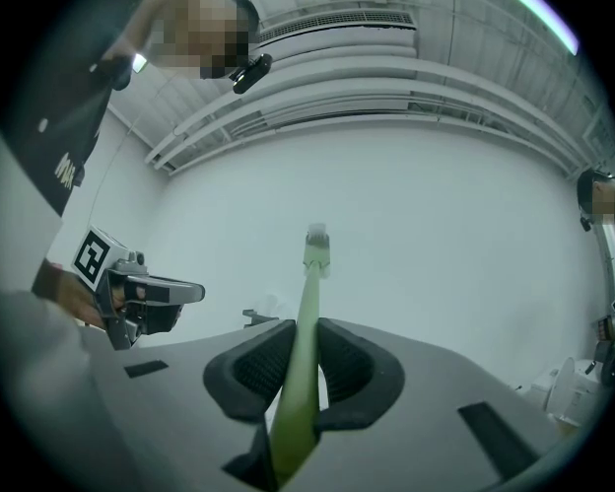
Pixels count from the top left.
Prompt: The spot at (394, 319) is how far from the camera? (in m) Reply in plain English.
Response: The distance from the camera to the spot at (394, 319) is 0.576 m.

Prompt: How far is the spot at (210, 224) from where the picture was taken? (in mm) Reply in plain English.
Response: Looking through the camera, the spot at (210, 224) is about 1086 mm away.

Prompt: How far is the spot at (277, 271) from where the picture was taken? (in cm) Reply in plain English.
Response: From the viewpoint of this photo, the spot at (277, 271) is 78.9 cm away.

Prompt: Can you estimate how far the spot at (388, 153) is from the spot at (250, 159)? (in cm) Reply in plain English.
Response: Straight-line distance, the spot at (250, 159) to the spot at (388, 153): 122.9 cm.

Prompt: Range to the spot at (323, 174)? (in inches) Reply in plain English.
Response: Measured from the camera, the spot at (323, 174) is 38.5 in away.

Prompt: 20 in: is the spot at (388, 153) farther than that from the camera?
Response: Yep.

